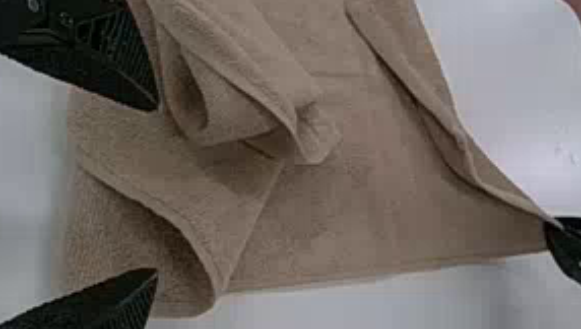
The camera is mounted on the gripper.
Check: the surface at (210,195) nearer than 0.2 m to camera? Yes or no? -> no
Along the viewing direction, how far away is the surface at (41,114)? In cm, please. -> approx. 26.2 cm
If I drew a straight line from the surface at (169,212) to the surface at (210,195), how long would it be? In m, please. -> approx. 0.031 m
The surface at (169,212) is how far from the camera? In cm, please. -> approx. 24.8 cm
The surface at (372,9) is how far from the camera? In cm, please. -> approx. 42.4 cm
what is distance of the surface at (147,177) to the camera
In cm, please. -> approx. 26.2 cm
